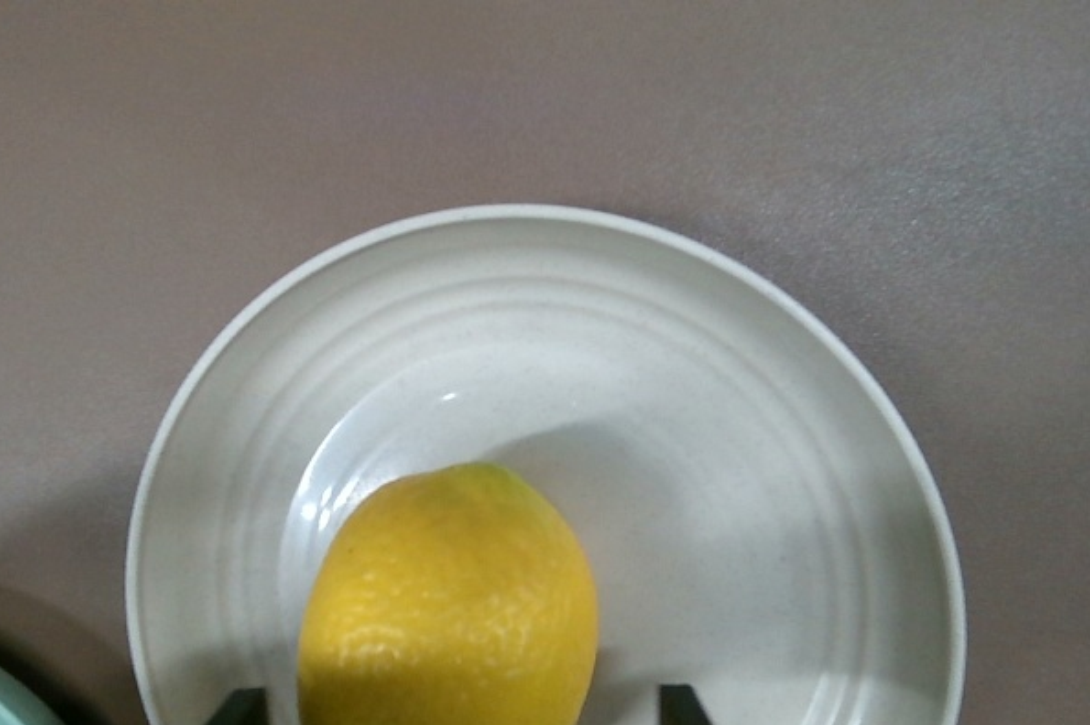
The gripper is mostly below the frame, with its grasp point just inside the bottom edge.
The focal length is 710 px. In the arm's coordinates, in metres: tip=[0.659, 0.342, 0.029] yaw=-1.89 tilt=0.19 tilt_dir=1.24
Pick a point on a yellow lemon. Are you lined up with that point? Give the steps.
Yellow lemon: at (447, 676)
Where the gripper would land: (465, 700)
Offset right in the picture ≈ 0.005 m (as if seen from straight overhead; perspective puts the point's pixel left of the landing spot)
Offset up in the picture ≈ 0.022 m
Picture right, in the arm's axes = (cos(yaw), sin(yaw)) = (cos(-1.89), sin(-1.89)) = (-0.314, -0.949)
Picture up, in the arm's axes = (-sin(yaw), cos(yaw)) = (0.949, -0.314)
Move = offset right * picture right + offset up * picture up = 0.005 * (-0.314, -0.949) + 0.022 * (0.949, -0.314) = (0.019, -0.012) m
New position = tip + move = (0.659, 0.342) + (0.019, -0.012) = (0.678, 0.330) m
Distance to move = sqrt(0.019^2 + (-0.012)^2) = 0.022 m
Lined up (within 0.02 m)? 0.022 >= 0.02, so no
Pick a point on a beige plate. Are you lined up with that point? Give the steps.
Beige plate: at (746, 476)
Where the gripper would land: (465, 700)
Offset right in the picture ≈ 0.063 m
Offset up in the picture ≈ 0.050 m
Picture right, in the arm's axes = (cos(yaw), sin(yaw)) = (cos(-1.89), sin(-1.89)) = (-0.314, -0.949)
Picture up, in the arm's axes = (-sin(yaw), cos(yaw)) = (0.949, -0.314)
Move = offset right * picture right + offset up * picture up = 0.063 * (-0.314, -0.949) + 0.050 * (0.949, -0.314) = (0.028, -0.075) m
New position = tip + move = (0.659, 0.342) + (0.028, -0.075) = (0.687, 0.267) m
Distance to move = sqrt(0.028^2 + (-0.075)^2) = 0.080 m
Lined up (within 0.02 m)? 0.080 >= 0.02, so no
